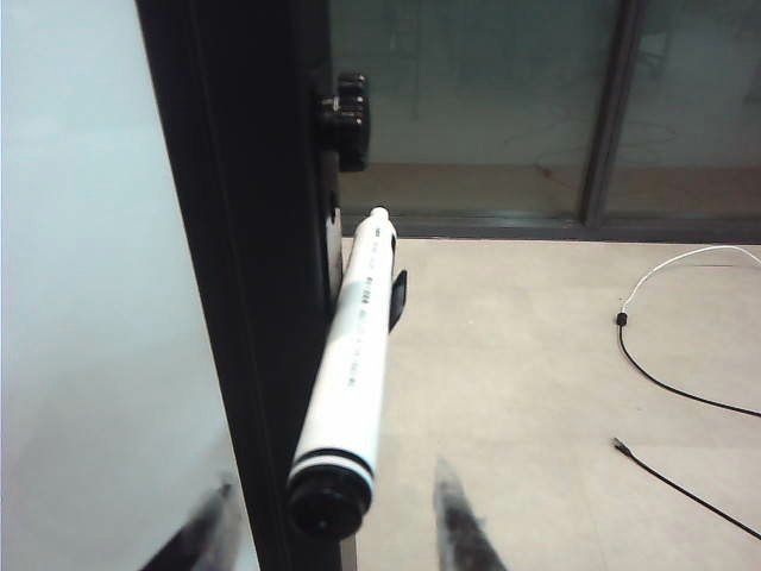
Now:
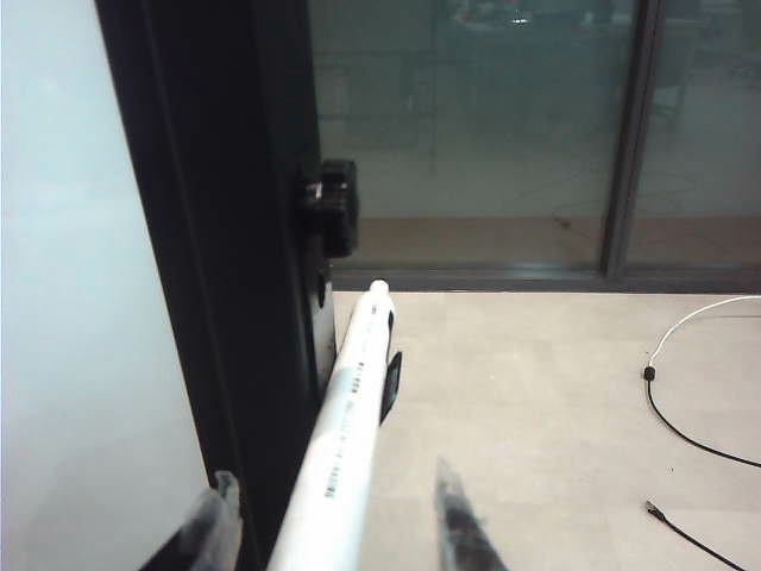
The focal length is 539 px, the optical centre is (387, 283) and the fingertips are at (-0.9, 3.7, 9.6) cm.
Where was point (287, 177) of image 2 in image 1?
[307, 90]
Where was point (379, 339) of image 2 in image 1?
[384, 258]
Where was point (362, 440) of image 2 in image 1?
[375, 344]
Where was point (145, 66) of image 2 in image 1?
out of view
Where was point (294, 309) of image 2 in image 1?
[312, 222]
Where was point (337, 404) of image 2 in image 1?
[351, 312]
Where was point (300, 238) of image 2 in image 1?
[317, 153]
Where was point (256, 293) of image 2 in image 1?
[276, 205]
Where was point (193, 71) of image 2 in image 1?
out of view
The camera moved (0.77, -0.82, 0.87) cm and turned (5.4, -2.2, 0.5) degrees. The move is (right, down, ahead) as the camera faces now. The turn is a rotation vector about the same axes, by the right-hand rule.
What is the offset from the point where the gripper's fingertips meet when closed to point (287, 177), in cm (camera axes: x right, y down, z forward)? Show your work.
In image 1: (307, 90)
Lens distortion: small
Without the rotation = (307, 90) rotated by (-5.4, 2.2, -0.5) degrees = (329, 147)
Parallax in x = 329 − 287 = 42 px
Pixels from centre = 329 − 387 = -58 px
Depth = (focal length × move right − pixels from centre × move ahead) ÷ parallax = (539 × 0.77 − (-58) × 0.87) ÷ 42 = (415.03 − (-50.46)) ÷ 42 = 465.49 ÷ 42 = 11.1 cm
Right of the camera = (x − centre x) × depth ÷ focal length = (287 − 387) × 11.1 ÷ 539 = -2.1 cm
Down from the camera = (y − centre y) × depth ÷ focal length = (177 − 283) × 11.1 ÷ 539 = -2.2 cm
Offset = (right, down, depth) − fingertips = (-2.1, -2.2, 11.1) − (-0.9, 3.7, 9.6) = (-1.2, -5.9, 1.5) cm
Between the fingers? no
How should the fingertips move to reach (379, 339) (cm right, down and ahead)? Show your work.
In image 1: (384, 258)
Lens distortion: small
Without the rotation = (384, 258) rotated by (-5.4, 2.2, -0.5) degrees = (405, 309)
Parallax in y = 309 − 339 = -30 px
Pixels from centre = 309 − 283 = 26 px
Depth = (focal length × move down − pixels from centre × move ahead) ÷ parallax = (539 × (-0.82) − 26 × 0.87) ÷ (-30) = (-441.98 − 22.62) ÷ (-30) = -464.6 ÷ (-30) = 15.5 cm
Right of the camera = (x − centre x) × depth ÷ focal length = (379 − 387) × 15.5 ÷ 539 = -0.2 cm
Down from the camera = (y − centre y) × depth ÷ focal length = (339 − 283) × 15.5 ÷ 539 = 1.6 cm
Offset = (right, down, depth) − fingertips = (-0.2, 1.6, 15.5) − (-0.9, 3.7, 9.6) = (0.7, -2.1, 5.9) cm
Between the fingers? no
